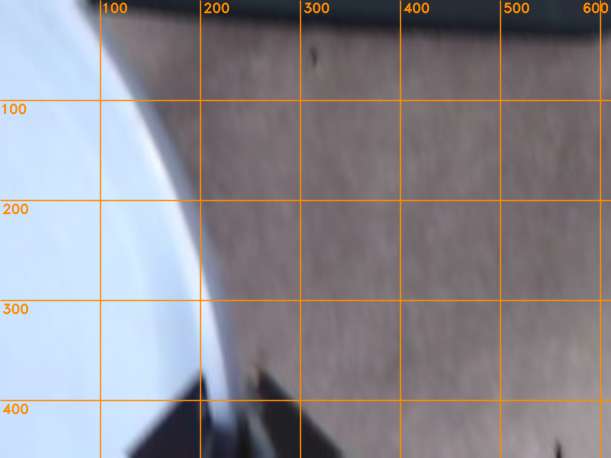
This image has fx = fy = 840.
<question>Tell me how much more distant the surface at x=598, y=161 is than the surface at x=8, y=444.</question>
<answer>roughly 0.128 m</answer>
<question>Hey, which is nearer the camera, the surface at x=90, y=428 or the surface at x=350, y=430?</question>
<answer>the surface at x=90, y=428</answer>
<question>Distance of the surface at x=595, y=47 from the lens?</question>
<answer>roughly 0.302 m</answer>
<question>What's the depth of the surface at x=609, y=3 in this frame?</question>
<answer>roughly 0.298 m</answer>
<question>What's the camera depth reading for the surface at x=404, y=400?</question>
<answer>roughly 0.289 m</answer>
